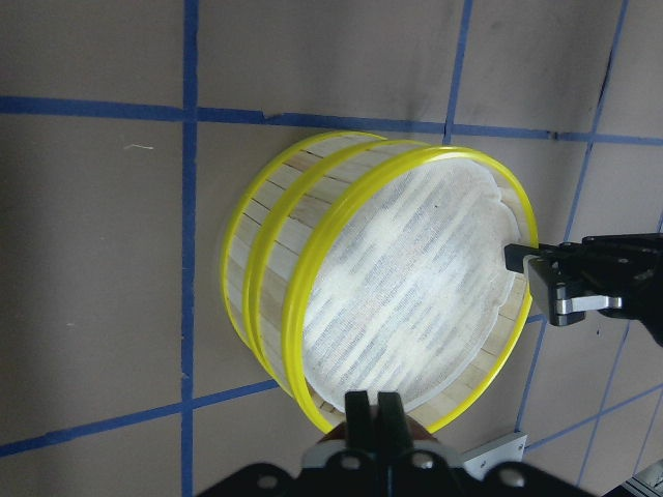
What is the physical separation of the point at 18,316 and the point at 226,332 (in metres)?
0.149

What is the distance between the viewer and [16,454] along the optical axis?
0.345 m

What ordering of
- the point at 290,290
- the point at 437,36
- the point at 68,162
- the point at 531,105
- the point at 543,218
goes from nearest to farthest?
the point at 290,290 < the point at 68,162 < the point at 437,36 < the point at 531,105 < the point at 543,218

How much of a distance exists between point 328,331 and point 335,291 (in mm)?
31

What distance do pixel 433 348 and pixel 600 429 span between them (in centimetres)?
66.1

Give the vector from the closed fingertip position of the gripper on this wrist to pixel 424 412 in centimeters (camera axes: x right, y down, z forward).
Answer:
(6.1, 7.9, 23.7)

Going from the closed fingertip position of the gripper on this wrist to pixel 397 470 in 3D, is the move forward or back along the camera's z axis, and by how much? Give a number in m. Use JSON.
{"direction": "back", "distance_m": 0.050}

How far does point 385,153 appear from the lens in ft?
1.053

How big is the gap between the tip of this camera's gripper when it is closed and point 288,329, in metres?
0.130

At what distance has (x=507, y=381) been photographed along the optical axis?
2.151ft

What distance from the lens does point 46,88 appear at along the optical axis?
0.286 metres

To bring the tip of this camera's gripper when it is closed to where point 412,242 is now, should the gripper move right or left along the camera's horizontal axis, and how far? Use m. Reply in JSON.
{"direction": "right", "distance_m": 0.046}

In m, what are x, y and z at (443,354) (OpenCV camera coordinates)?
(0.093, 0.092, 0.414)

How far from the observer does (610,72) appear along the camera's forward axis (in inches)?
22.07

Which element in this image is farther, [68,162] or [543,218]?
[543,218]

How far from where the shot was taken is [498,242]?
0.394m

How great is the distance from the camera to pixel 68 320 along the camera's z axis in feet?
1.098

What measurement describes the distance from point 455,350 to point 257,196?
0.708ft

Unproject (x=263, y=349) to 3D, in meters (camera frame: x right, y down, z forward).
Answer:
(-0.049, 0.069, 0.325)

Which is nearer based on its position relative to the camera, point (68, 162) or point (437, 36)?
point (68, 162)

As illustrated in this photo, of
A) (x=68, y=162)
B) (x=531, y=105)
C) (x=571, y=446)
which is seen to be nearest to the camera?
(x=68, y=162)

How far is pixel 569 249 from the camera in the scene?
0.358 metres

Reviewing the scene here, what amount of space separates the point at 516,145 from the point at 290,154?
0.275 metres

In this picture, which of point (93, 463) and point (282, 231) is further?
point (93, 463)

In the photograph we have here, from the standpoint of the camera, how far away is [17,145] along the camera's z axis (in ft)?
0.943

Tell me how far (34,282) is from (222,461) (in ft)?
0.777

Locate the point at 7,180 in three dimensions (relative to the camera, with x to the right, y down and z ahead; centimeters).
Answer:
(-20.0, -4.1, 29.1)
